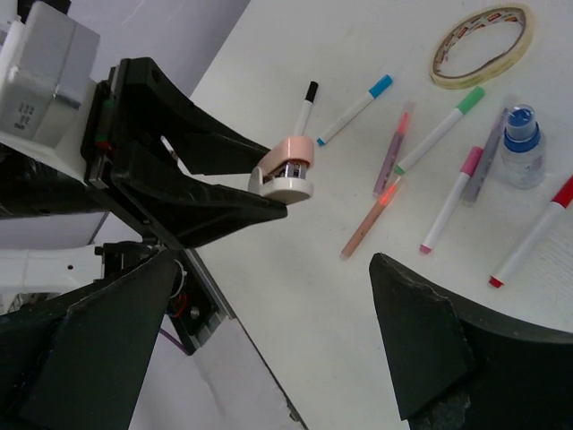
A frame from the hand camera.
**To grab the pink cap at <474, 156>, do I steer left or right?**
right

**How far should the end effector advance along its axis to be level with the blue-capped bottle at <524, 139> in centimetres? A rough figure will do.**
12 centimeters

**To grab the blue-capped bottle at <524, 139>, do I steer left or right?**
right

